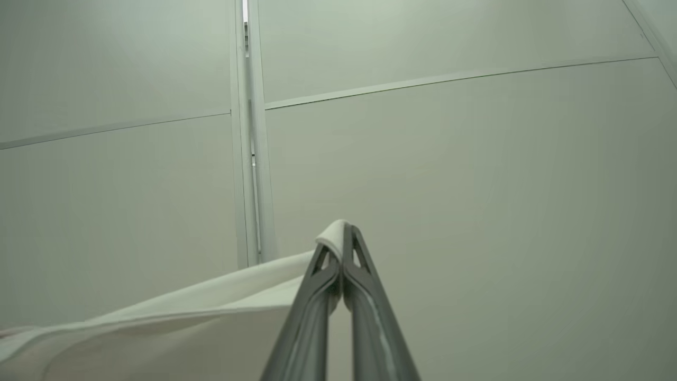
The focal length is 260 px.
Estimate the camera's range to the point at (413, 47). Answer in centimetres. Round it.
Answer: 44 centimetres
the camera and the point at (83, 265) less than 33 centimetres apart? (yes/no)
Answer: no
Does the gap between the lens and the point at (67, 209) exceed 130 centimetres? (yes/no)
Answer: no
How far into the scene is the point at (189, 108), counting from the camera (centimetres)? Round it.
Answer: 50 centimetres
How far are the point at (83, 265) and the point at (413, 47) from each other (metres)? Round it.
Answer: 0.74 metres
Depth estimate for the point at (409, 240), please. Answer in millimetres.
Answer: 422 millimetres
